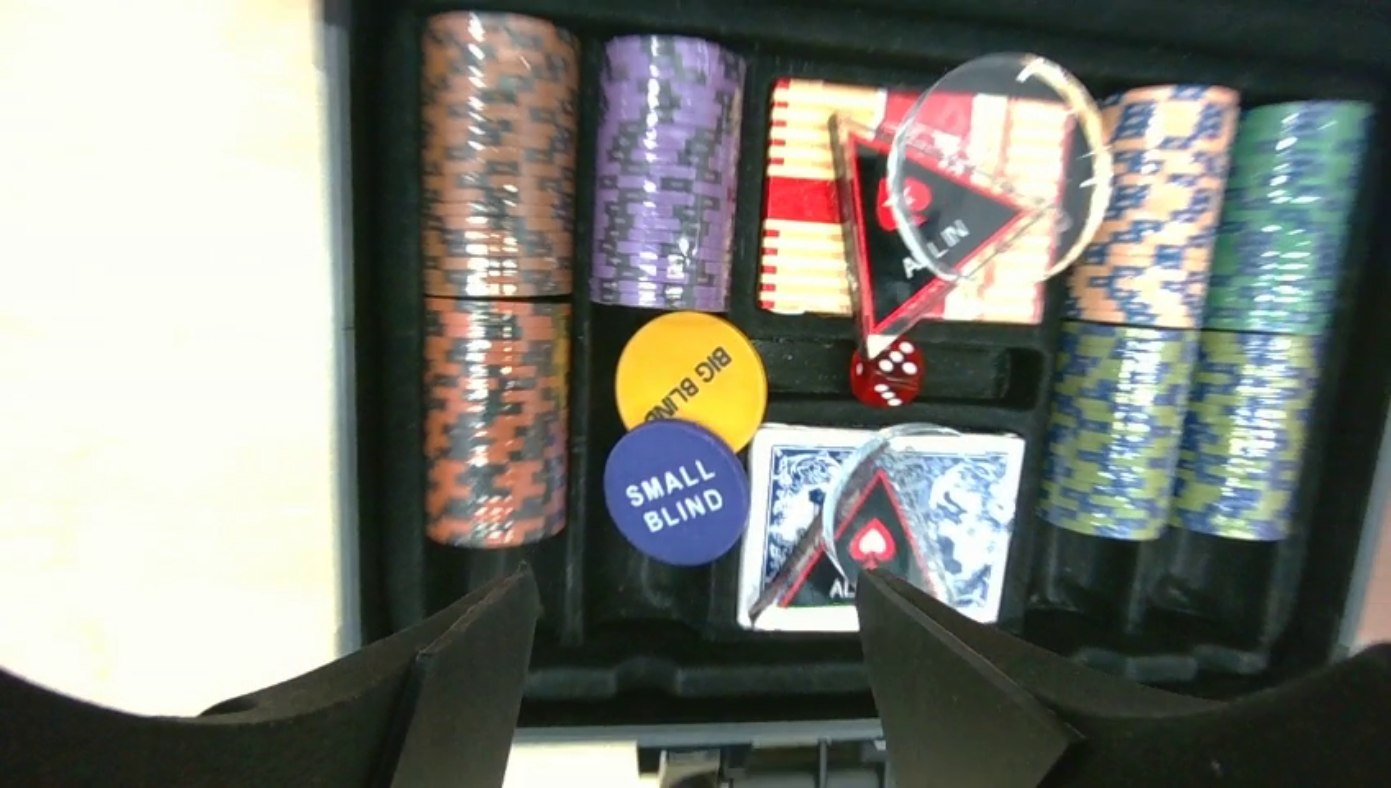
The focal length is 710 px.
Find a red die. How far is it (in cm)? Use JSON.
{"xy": [886, 381], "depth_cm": 21.9}
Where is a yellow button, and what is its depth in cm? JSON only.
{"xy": [693, 378], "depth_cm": 21.6}
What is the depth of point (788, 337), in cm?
22.2
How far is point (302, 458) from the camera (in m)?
0.228
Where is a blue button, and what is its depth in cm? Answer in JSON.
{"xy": [673, 471], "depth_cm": 21.8}
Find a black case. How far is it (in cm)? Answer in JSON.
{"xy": [1199, 614], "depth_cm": 26.4}
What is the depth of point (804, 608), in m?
0.227
